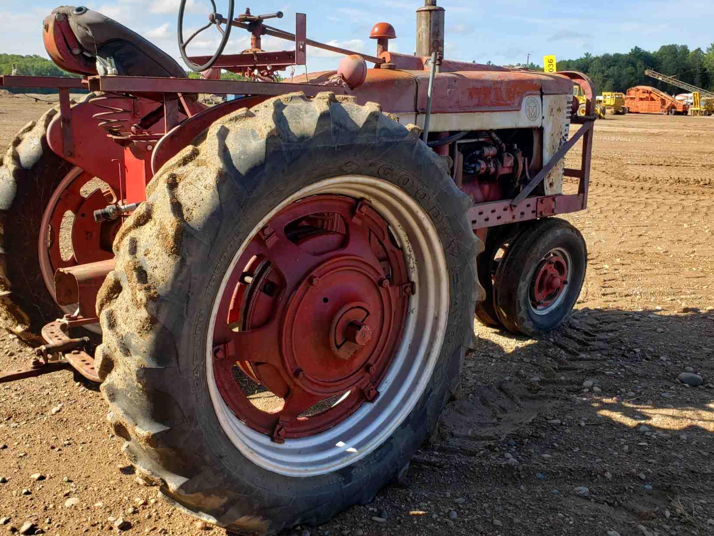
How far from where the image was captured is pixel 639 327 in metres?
4.79

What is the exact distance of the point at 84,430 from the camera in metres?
3.31

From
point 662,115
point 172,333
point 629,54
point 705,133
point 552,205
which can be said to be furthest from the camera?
point 629,54

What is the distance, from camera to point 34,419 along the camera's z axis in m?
3.39

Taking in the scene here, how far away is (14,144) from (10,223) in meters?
0.46

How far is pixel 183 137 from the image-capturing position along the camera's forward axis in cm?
266

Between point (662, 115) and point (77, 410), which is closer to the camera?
point (77, 410)

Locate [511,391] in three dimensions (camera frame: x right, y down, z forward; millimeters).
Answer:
(850, 678, 3876)

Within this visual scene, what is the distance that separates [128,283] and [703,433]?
282cm

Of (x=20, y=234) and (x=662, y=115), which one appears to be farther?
(x=662, y=115)

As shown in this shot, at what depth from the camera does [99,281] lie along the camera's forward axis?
270cm

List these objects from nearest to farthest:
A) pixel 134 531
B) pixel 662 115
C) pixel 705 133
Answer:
pixel 134 531
pixel 705 133
pixel 662 115

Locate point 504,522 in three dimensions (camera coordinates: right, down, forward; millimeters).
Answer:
(557, 963, 2677)

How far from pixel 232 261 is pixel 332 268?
0.60 m

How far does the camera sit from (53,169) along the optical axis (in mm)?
3352

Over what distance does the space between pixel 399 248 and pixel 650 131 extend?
24.4 meters

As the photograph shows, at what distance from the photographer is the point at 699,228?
8079mm

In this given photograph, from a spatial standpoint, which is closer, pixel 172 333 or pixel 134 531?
pixel 172 333

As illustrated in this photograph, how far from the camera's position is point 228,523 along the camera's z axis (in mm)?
2282

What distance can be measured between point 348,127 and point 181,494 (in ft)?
4.21

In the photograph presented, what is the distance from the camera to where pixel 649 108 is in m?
43.7

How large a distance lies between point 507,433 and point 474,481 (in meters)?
0.51

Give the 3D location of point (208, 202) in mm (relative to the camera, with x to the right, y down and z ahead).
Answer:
(-437, -192, 2026)
